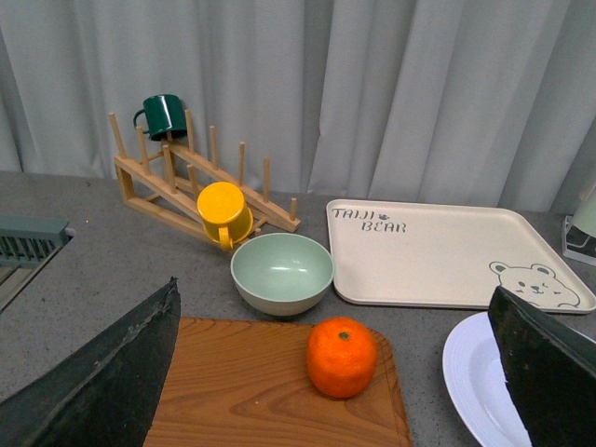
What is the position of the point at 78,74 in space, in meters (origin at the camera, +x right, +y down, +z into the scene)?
(-0.406, -0.288, 0.683)

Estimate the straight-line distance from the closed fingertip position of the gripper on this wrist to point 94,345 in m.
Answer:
0.058

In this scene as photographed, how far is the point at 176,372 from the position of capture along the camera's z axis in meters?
0.398

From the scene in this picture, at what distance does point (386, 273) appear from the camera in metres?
0.573

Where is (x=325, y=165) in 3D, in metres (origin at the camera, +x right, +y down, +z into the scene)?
(0.055, -0.126, 0.733)

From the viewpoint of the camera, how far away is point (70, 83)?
0.681 metres

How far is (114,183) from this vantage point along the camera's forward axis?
0.772m

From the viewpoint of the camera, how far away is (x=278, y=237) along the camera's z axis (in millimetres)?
543

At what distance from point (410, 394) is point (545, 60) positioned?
0.586m

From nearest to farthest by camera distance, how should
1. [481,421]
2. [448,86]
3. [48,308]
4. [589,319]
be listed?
[481,421] < [48,308] < [589,319] < [448,86]

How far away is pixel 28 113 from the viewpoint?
707 mm

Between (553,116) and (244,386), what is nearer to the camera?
(244,386)

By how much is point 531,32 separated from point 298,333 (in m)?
0.590

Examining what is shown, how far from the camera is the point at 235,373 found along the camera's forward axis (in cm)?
40.3

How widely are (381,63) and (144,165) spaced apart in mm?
436

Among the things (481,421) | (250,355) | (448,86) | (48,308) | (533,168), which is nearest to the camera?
(481,421)

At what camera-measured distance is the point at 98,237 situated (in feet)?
2.010

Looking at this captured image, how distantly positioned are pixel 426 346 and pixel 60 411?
1.533 feet

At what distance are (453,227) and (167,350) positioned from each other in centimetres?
69.6

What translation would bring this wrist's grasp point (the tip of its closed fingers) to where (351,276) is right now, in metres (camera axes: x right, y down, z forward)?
(0.071, 0.053, 0.462)

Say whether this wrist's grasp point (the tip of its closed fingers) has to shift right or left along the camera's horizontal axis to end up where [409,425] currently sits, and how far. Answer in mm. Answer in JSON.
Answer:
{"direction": "right", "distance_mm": 105}

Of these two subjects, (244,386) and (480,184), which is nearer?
(244,386)

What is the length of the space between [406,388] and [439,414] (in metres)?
0.041

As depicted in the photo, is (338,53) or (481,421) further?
(338,53)

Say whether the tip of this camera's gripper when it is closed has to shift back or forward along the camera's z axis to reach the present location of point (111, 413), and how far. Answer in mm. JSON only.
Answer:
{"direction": "back", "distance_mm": 32}

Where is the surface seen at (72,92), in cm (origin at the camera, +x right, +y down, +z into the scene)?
(-42.2, -25.5, 68.9)

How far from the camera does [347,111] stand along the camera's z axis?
66.3cm
